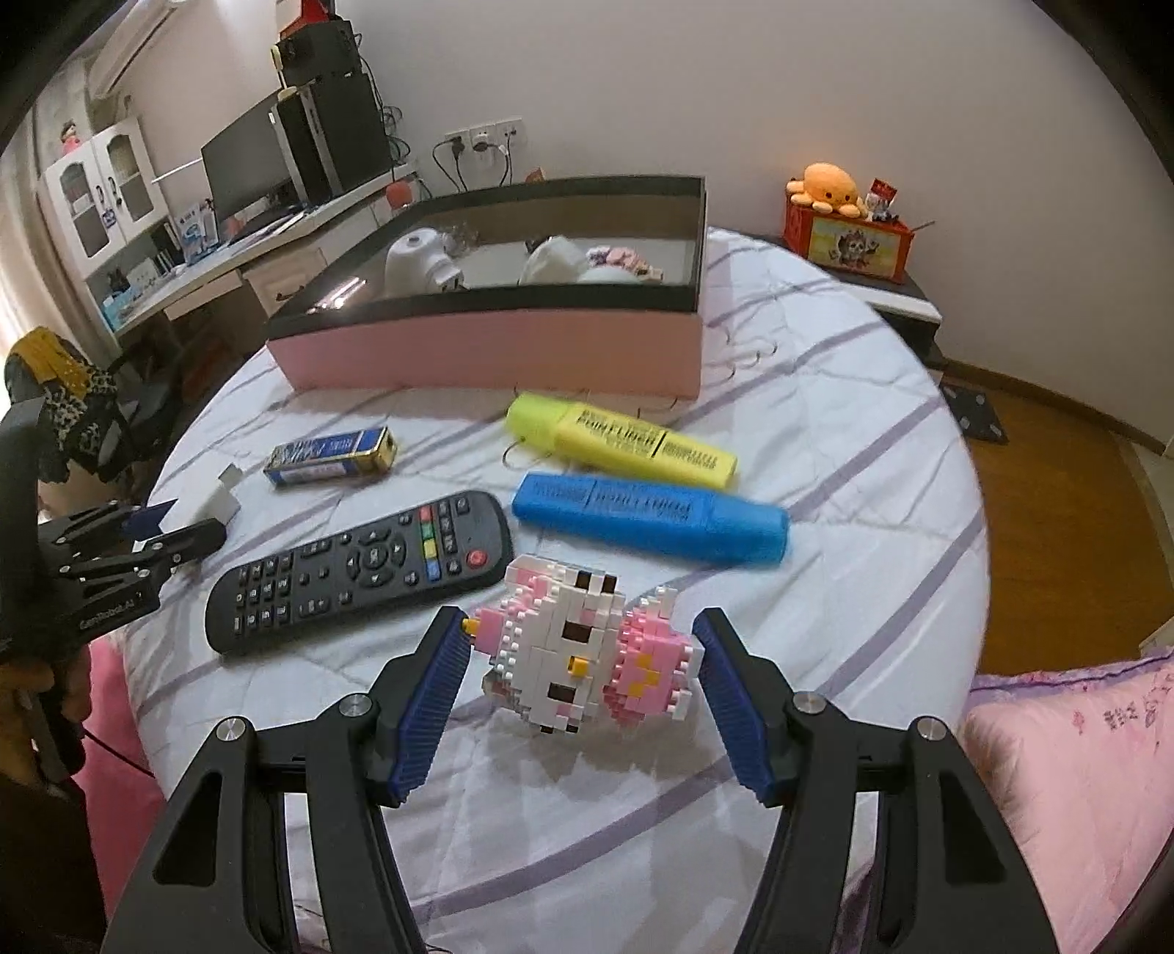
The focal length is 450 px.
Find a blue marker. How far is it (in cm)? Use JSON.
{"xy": [650, 525], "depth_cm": 15.3}
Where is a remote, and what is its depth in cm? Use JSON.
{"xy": [360, 573], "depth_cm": 16.0}
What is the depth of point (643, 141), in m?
0.933
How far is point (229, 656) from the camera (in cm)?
15.0
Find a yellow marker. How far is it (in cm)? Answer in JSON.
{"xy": [624, 441], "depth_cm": 17.8}
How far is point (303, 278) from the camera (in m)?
0.869
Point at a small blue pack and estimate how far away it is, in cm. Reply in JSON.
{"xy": [334, 456], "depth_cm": 20.1}
